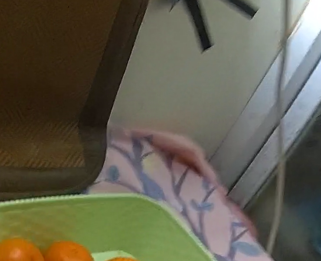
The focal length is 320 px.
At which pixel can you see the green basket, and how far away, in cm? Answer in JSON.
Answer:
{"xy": [75, 214], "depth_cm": 22.6}

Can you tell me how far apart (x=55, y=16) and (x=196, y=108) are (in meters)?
0.266

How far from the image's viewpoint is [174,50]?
0.396 meters

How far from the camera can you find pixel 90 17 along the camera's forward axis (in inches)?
11.45

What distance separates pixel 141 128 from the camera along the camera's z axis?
1.430ft

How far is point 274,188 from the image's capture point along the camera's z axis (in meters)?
0.548

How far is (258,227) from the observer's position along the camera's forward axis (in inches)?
22.02

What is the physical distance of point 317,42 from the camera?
1.564 ft

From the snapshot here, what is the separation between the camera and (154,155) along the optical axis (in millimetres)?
432

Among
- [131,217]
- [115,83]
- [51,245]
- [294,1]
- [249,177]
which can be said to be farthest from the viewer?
[249,177]

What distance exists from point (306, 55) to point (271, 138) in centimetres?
15.8

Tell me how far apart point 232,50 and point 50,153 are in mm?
290

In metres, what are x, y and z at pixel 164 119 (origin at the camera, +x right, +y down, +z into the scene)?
(0.005, -0.015, 0.454)

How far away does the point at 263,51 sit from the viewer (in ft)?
1.615

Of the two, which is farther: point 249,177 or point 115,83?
point 249,177

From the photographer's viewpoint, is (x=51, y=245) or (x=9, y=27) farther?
(x=9, y=27)

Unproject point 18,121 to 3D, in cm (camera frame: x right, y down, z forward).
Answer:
(-14.0, -1.3, 30.3)

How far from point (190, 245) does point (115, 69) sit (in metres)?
0.196
